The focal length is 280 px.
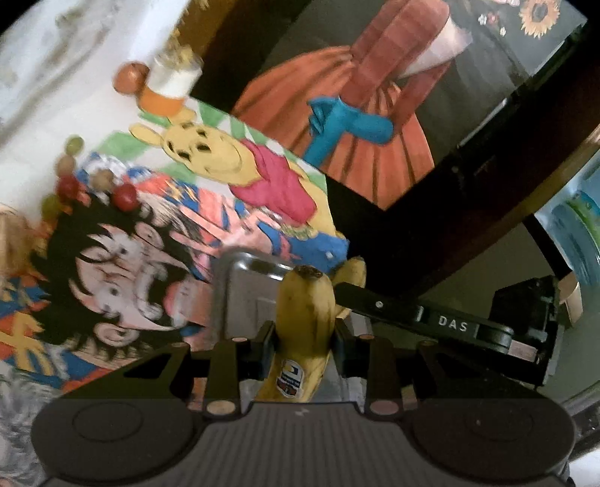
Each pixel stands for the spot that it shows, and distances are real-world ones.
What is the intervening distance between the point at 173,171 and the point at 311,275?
27.2 centimetres

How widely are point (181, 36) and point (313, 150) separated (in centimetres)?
49.6

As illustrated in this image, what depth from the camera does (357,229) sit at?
99.0 cm

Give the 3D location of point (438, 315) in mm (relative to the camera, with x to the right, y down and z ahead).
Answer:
(93, 38, 172)

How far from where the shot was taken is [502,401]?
0.048m

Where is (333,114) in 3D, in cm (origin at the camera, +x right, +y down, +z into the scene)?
(8.5, -38.9, 67.3)

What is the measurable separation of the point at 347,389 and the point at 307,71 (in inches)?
26.92

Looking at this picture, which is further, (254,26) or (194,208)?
(254,26)

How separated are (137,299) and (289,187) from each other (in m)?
0.318

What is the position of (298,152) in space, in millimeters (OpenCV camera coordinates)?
(-10, -308, 761)

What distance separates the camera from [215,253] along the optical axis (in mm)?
294

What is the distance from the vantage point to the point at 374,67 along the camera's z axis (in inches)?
22.21

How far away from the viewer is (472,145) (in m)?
0.710

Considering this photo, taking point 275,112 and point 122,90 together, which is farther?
point 275,112

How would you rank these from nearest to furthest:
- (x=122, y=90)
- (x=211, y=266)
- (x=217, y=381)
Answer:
1. (x=217, y=381)
2. (x=211, y=266)
3. (x=122, y=90)

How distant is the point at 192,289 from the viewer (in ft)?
0.831

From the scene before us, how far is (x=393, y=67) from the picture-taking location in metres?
0.559

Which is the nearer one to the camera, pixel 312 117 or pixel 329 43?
pixel 329 43

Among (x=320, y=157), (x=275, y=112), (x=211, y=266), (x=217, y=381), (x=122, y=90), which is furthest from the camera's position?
(x=320, y=157)

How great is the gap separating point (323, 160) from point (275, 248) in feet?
1.738

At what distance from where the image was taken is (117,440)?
0.037m

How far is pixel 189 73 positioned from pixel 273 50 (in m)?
0.328

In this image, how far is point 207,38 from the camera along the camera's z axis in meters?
0.349
